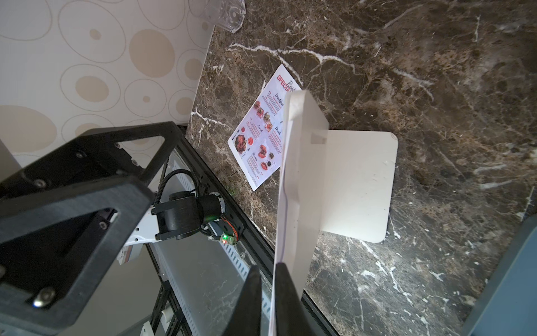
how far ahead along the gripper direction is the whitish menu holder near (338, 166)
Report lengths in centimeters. 19.9
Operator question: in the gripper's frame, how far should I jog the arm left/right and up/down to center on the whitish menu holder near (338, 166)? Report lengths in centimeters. right 10.8, then down 4.1
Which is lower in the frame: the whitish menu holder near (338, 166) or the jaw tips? the jaw tips
